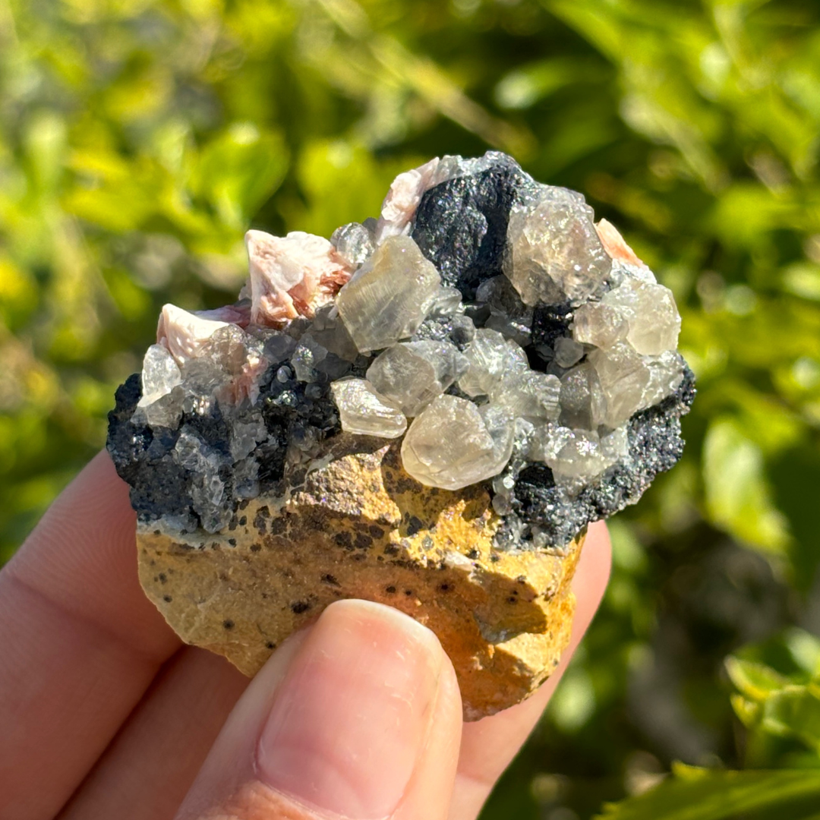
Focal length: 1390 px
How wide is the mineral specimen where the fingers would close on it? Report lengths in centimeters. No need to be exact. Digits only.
5
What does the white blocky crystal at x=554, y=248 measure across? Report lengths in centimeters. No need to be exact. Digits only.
1
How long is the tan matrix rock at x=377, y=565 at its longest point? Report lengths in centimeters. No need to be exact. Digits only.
4
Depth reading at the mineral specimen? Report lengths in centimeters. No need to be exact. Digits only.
12
